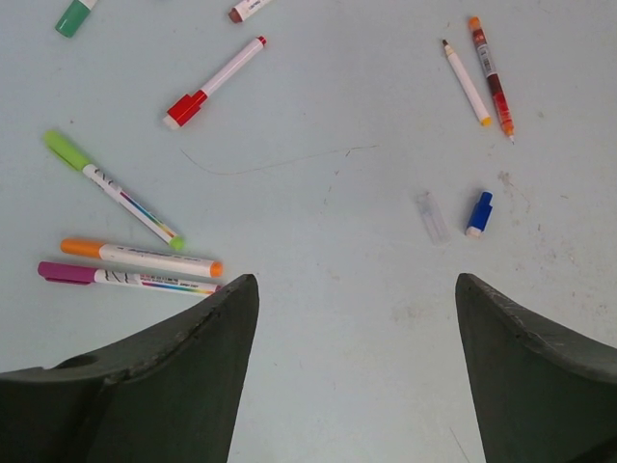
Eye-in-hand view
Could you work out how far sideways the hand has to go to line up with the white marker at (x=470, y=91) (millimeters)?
Right: 97 millimeters
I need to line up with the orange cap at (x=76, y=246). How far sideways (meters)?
Left: 0.219 meters
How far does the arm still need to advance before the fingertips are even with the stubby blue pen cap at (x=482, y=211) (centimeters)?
15.0 centimeters
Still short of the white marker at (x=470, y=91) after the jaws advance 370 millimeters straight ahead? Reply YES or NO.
NO
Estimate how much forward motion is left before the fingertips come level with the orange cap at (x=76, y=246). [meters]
0.113 meters
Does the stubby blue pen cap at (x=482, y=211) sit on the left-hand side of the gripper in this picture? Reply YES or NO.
NO
